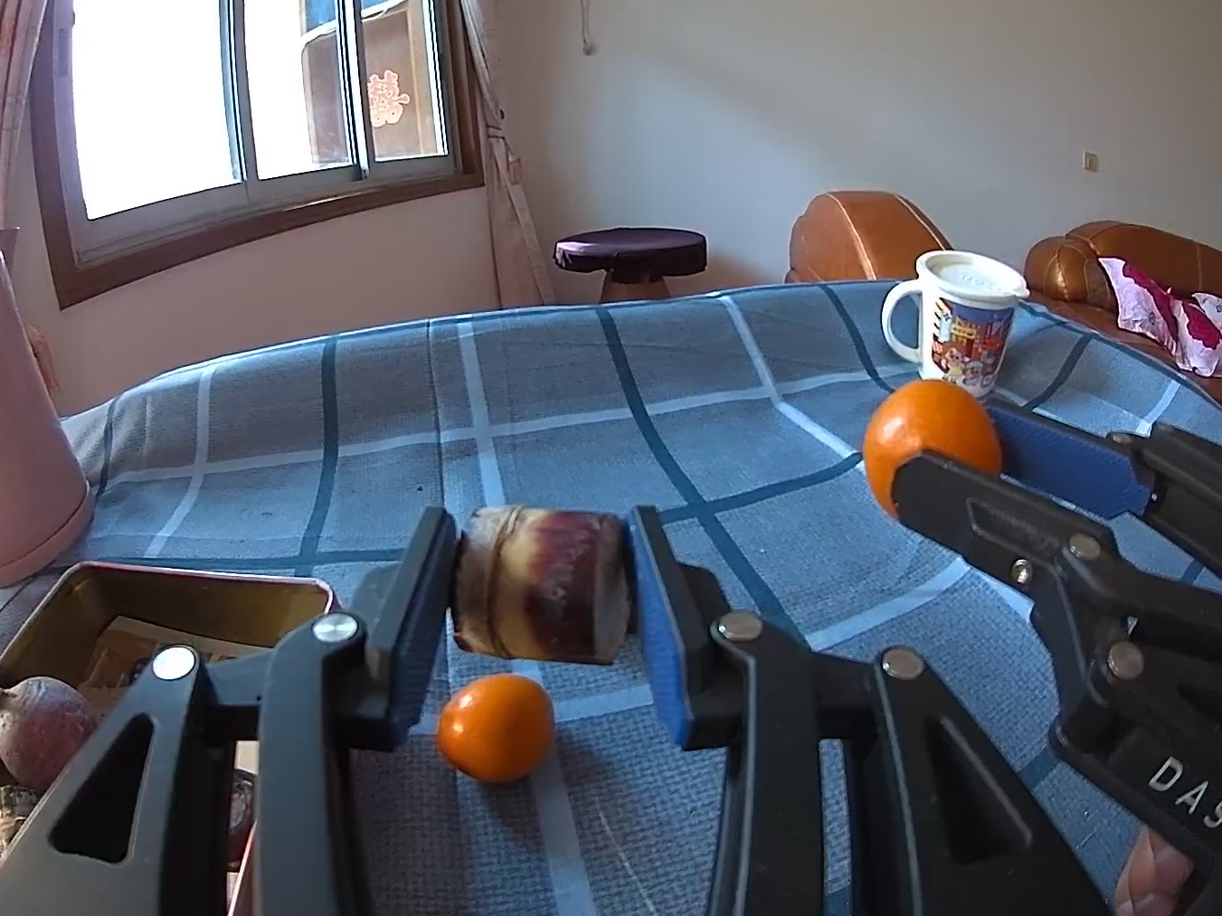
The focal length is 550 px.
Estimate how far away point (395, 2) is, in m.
1.770
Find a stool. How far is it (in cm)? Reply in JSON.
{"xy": [637, 255], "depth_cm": 196.9}
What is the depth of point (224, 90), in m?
1.153
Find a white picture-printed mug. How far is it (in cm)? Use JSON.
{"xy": [969, 292], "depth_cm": 30.6}
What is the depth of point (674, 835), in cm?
12.1
